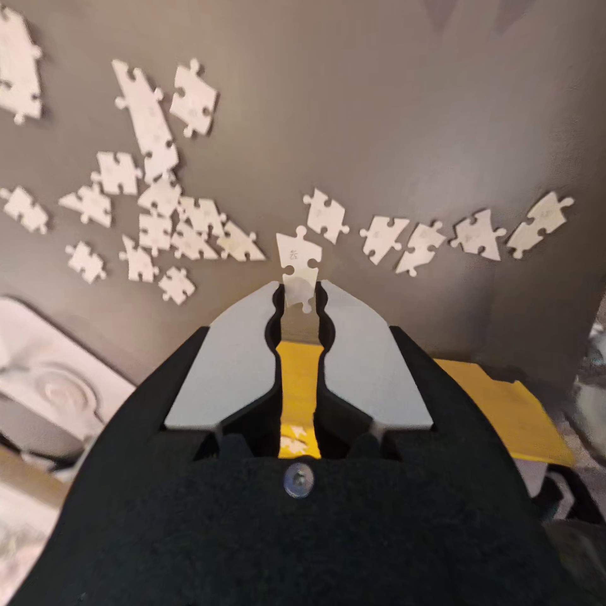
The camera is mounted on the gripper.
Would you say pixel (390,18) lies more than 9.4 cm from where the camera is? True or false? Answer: True.
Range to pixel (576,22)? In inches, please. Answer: 5.4
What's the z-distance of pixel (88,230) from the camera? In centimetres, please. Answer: 22.3
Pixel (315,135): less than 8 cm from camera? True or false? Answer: False.
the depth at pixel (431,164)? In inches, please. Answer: 6.8
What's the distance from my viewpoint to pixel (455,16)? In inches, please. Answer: 5.5
